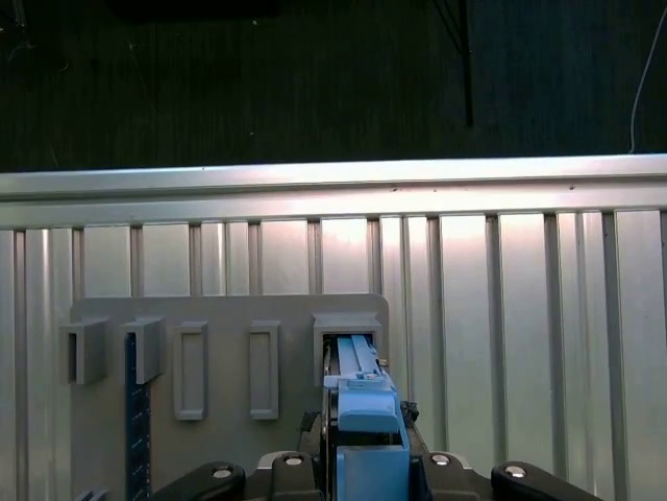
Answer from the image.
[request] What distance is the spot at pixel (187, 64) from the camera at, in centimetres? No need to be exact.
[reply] 109 centimetres
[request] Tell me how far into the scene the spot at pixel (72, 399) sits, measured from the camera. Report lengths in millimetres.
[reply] 263 millimetres
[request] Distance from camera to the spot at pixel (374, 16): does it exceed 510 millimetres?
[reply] yes
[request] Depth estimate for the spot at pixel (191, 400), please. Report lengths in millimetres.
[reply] 258 millimetres
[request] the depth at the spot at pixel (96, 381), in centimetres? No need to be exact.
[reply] 26 centimetres
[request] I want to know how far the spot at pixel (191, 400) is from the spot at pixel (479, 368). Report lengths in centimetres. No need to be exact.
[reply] 19 centimetres
